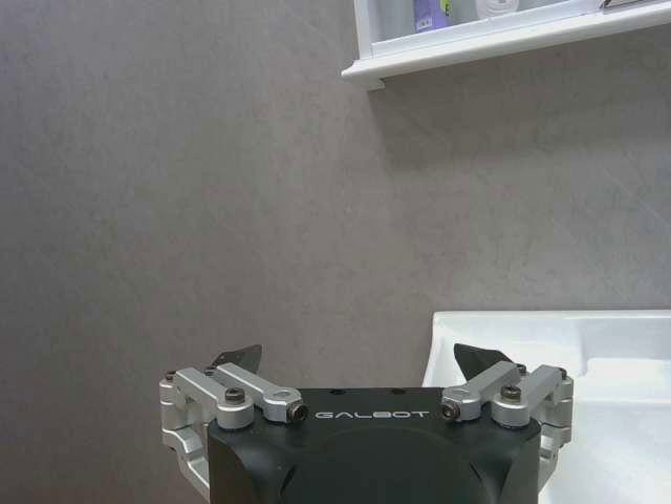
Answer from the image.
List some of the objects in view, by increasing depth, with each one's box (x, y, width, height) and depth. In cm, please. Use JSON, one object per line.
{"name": "white sink", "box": [424, 311, 247, 193], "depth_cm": 50.7}
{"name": "white wall shelf", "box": [342, 0, 329, 90], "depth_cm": 52.0}

